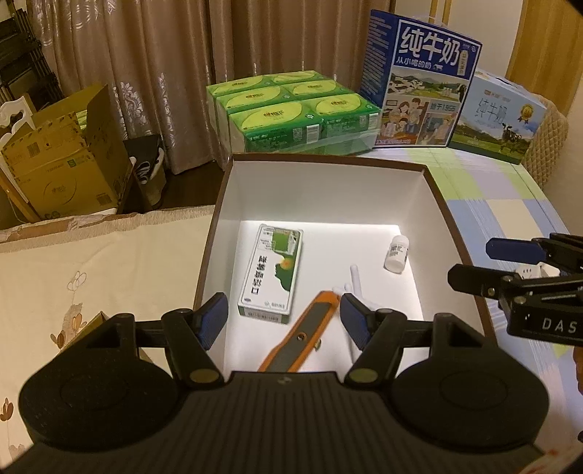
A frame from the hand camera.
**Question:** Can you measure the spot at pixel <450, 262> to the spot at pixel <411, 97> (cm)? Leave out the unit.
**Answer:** 35.0

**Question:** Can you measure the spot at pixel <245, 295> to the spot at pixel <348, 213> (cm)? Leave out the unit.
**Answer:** 18.5

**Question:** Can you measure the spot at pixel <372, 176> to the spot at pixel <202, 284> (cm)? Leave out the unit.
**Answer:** 23.9

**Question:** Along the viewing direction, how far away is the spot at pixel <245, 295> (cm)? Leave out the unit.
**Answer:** 28.4

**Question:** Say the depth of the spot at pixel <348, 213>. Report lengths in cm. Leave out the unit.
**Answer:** 37.5

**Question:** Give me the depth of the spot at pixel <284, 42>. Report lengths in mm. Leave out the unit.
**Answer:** 1120

